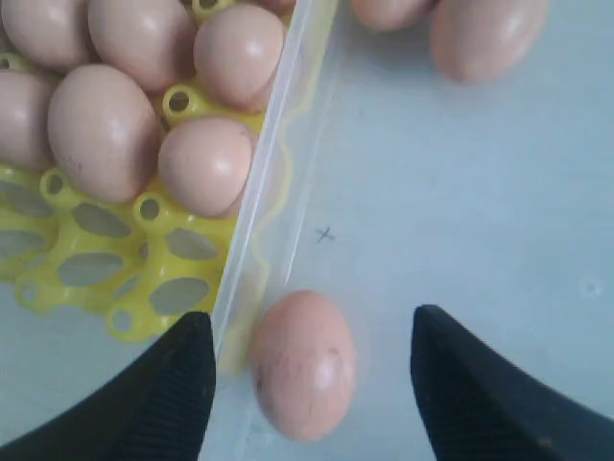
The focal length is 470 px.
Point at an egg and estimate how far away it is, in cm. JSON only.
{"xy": [305, 365], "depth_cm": 17.7}
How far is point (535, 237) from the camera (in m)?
0.20
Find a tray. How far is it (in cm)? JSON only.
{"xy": [58, 279], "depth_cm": 21.1}
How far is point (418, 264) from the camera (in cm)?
21.4
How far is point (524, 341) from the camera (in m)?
0.20
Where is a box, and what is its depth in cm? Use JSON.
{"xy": [279, 144], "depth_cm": 19.3}
